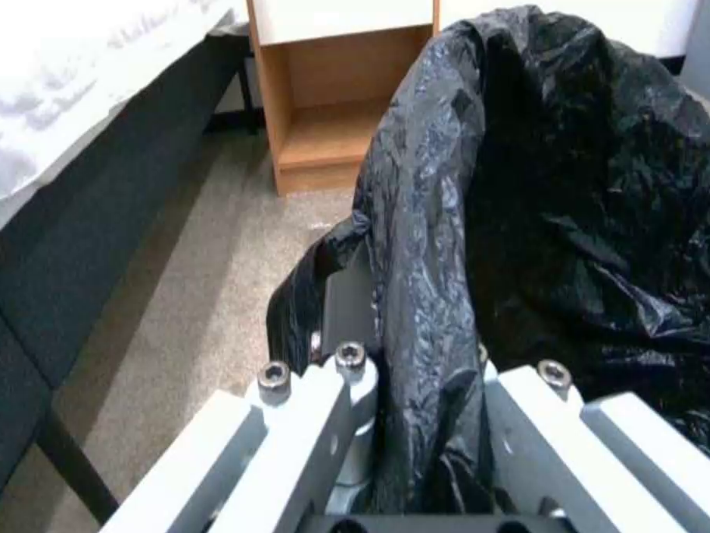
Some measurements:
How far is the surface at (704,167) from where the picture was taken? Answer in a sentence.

The surface at (704,167) sits about 0.17 metres away.

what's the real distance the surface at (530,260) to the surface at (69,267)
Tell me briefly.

Looks like 0.44 metres.

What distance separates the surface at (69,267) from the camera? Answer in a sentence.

It's about 0.40 metres away.

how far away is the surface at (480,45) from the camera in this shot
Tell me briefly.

Maybe 0.14 metres.

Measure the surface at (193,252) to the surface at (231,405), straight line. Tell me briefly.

Around 0.84 metres, point to point.

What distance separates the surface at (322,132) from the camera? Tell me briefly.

About 1.04 metres.

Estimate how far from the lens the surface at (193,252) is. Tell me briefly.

Roughly 0.85 metres from the viewpoint.

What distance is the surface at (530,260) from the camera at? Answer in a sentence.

The surface at (530,260) sits about 0.20 metres away.

